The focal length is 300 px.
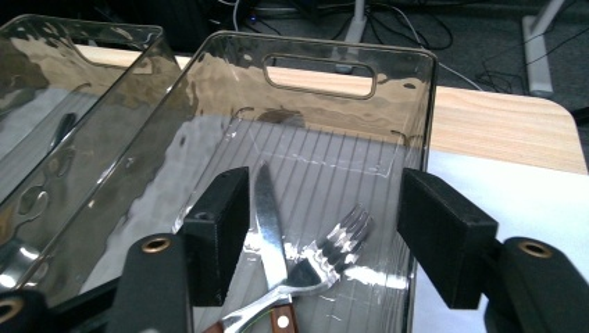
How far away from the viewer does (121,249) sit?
174mm

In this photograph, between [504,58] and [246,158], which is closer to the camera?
[246,158]

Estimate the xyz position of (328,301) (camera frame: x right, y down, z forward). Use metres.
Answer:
(0.020, 0.080, 0.178)

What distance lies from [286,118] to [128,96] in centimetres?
12.0

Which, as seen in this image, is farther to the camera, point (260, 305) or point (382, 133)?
point (382, 133)

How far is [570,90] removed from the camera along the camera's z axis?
1122 millimetres

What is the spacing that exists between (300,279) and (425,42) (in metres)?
1.482

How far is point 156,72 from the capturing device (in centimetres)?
22.2

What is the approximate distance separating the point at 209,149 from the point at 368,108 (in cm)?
12.9

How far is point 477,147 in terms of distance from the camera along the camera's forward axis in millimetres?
244

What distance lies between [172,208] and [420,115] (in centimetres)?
17.6

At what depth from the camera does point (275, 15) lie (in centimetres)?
159.6

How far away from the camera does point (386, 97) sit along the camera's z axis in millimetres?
217

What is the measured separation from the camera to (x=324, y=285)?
182 millimetres

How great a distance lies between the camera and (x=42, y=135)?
11.09 inches

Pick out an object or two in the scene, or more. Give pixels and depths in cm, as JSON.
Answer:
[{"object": "silver fork", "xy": [327, 255], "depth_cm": 19.2}, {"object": "brown wooden handle", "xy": [284, 319], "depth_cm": 16.7}]

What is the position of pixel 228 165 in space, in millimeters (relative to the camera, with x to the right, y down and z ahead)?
(-52, -1, 240)

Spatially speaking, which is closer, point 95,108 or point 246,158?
point 95,108
